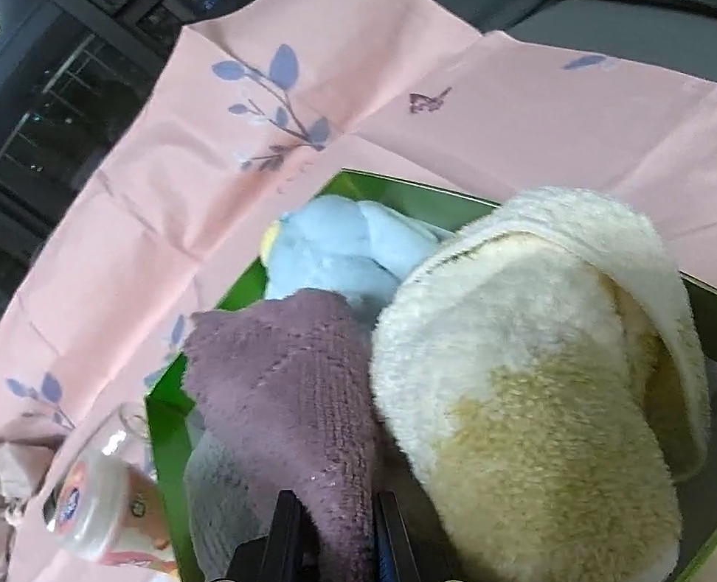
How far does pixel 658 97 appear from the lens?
0.27m

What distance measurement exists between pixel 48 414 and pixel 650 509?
0.80m

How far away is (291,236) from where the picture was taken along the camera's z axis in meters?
0.24

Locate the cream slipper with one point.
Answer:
[545, 401]

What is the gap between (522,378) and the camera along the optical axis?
0.311 feet

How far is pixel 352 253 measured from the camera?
22.5 centimetres

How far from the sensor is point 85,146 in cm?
110.8

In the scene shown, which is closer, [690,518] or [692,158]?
[690,518]

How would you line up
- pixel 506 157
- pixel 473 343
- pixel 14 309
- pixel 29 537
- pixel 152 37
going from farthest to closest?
pixel 152 37
pixel 14 309
pixel 29 537
pixel 506 157
pixel 473 343

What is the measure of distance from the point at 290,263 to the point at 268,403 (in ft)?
0.42

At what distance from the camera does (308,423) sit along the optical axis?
4.30 inches

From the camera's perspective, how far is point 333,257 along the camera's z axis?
22.5 cm

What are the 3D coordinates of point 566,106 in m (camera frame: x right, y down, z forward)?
(0.165, -0.157, 0.322)

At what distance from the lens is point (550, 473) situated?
0.266 feet

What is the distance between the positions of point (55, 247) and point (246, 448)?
0.64 meters

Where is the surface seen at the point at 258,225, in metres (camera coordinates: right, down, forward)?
(-0.112, -0.077, 0.508)

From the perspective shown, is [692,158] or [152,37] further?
[152,37]

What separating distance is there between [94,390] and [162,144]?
0.39 metres
